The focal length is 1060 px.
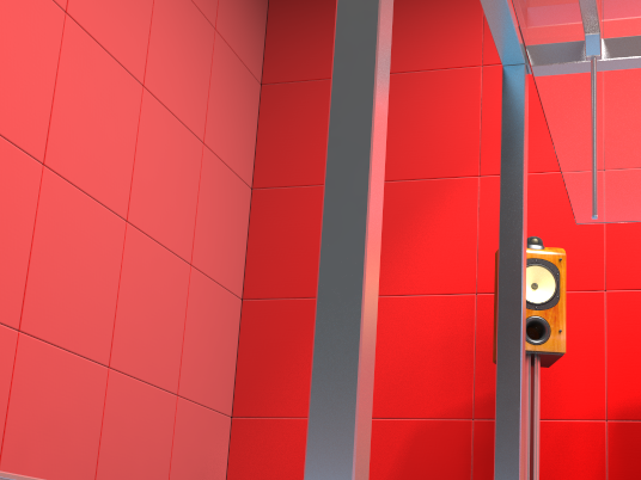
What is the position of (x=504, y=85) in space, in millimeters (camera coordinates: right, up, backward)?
(192, 161, -1105)

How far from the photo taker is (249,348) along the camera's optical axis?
441 centimetres

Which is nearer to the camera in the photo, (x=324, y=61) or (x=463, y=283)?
(x=463, y=283)

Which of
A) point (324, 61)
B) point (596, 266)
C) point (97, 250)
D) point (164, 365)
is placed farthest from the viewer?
point (324, 61)

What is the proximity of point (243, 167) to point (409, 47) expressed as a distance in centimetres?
89

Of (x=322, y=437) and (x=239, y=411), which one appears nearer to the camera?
(x=322, y=437)

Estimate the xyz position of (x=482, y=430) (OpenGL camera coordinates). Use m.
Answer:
(0.62, -0.73, -3.99)

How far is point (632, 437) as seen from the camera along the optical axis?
3.80 metres

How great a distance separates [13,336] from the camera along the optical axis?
297 centimetres

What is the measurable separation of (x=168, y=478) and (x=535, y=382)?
135 centimetres

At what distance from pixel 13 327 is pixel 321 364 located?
2.61 meters

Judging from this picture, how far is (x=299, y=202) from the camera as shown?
455 cm

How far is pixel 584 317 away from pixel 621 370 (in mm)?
249

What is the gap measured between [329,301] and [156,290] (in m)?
3.30

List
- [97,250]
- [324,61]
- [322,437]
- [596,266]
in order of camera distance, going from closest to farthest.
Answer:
[322,437], [97,250], [596,266], [324,61]

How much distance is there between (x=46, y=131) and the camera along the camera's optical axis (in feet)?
10.4

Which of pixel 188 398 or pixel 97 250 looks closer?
pixel 97 250

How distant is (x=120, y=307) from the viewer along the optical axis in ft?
11.6

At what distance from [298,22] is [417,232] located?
1190mm

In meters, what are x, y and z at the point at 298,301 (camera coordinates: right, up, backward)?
(-0.09, -0.26, -4.40)

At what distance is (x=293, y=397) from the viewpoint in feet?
14.0

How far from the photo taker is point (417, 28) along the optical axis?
15.2 ft

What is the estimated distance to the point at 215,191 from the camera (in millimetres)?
4284
